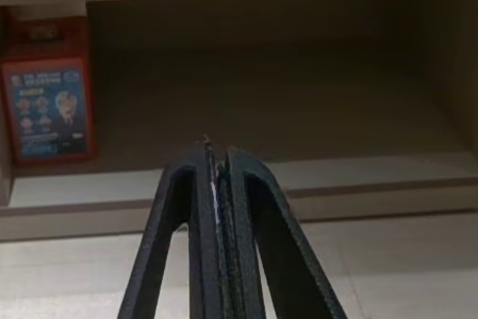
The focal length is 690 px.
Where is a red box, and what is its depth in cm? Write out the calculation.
Pixel: (47, 57)
Endpoints: (42, 21), (50, 162)
Span in pixels = √((50 − 42)² + (162 − 21)²) = 141 px
Actual span ≈ 22.8 cm
Depth = focal length × actual span ÷ span in pixels = 690 × 22.8 ÷ 141 = 111.6 cm
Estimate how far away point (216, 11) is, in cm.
139.7
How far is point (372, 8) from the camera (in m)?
1.419
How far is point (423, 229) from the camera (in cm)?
113.4
